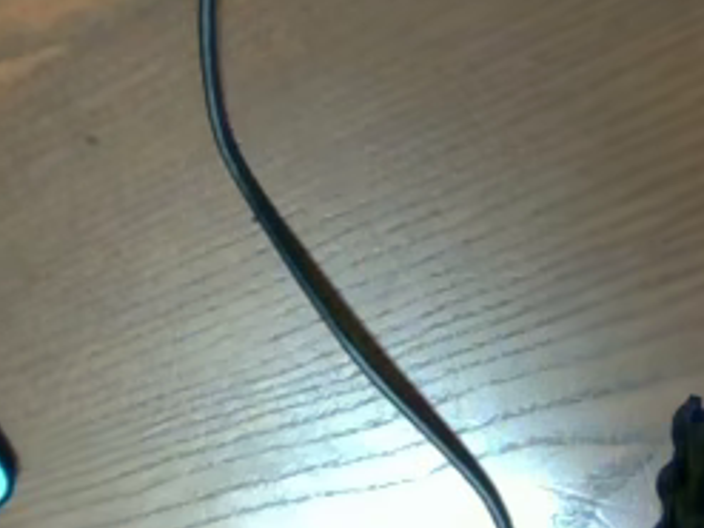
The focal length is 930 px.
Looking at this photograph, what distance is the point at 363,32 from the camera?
0.27 meters

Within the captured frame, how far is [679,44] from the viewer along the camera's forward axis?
26.8 cm

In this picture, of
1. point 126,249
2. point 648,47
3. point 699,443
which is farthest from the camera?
point 126,249

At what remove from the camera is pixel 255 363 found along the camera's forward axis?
296mm

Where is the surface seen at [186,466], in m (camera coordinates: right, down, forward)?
(-0.055, 0.067, 0.305)

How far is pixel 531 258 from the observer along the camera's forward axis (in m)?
0.28

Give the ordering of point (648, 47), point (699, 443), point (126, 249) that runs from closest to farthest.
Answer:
point (699, 443) < point (648, 47) < point (126, 249)

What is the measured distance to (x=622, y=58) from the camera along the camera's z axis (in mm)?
269

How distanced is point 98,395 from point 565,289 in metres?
0.15

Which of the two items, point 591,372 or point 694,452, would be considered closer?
point 694,452

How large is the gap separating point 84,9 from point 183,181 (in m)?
0.06

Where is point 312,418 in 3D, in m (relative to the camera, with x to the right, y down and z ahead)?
(-0.014, 0.048, 0.299)

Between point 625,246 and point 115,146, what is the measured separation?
153 mm

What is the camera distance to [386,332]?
0.953 ft

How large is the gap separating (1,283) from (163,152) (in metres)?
0.07

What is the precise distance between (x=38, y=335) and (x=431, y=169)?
13.8 cm

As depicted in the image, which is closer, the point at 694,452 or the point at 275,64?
the point at 694,452

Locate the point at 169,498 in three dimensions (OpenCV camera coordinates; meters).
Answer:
(-0.062, 0.078, 0.308)

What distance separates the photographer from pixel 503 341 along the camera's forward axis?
0.949 feet

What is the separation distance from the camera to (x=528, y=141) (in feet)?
0.90

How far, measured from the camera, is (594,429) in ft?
0.96

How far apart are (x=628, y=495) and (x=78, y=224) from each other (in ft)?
0.61
